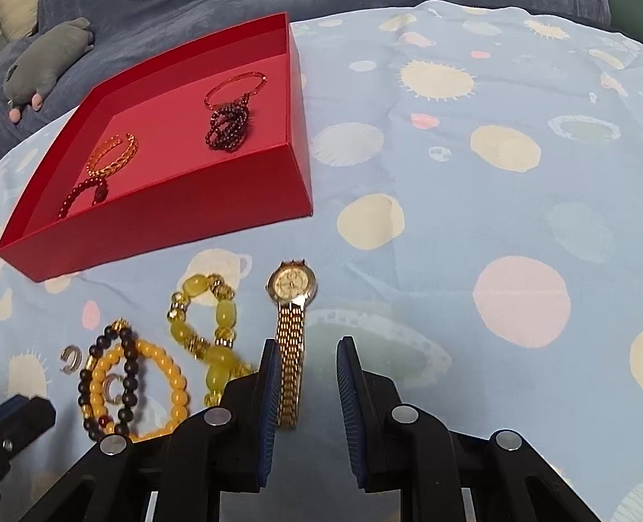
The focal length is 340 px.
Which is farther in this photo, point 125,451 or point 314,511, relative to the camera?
point 314,511

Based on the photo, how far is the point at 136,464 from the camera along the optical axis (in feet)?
0.197

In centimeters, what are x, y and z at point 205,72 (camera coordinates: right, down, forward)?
(-12.4, -20.6, 32.1)

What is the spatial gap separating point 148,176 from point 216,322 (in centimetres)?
15.4

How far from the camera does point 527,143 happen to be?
0.186 metres

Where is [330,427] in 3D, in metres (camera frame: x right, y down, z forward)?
(0.004, 0.066, 0.125)

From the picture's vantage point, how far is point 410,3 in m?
0.655

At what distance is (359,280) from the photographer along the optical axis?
0.158m

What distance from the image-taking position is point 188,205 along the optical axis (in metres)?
0.168

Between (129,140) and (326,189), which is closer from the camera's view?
(326,189)

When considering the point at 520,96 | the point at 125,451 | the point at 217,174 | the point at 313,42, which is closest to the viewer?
the point at 125,451

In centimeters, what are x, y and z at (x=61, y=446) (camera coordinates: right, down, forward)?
(-15.0, 10.8, 13.5)

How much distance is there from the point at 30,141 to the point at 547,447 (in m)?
0.775

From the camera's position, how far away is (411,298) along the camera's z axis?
0.486 ft

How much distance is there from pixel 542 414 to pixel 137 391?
187mm

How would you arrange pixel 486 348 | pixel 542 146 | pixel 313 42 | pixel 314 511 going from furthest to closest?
pixel 313 42, pixel 542 146, pixel 486 348, pixel 314 511

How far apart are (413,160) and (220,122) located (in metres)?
0.150

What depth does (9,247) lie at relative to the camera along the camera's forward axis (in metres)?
0.172

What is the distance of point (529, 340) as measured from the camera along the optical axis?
12.5 centimetres

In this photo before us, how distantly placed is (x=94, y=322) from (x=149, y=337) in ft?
0.168

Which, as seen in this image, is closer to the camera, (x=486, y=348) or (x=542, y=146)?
(x=486, y=348)

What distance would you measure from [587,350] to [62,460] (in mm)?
276

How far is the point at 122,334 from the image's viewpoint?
0.159 m
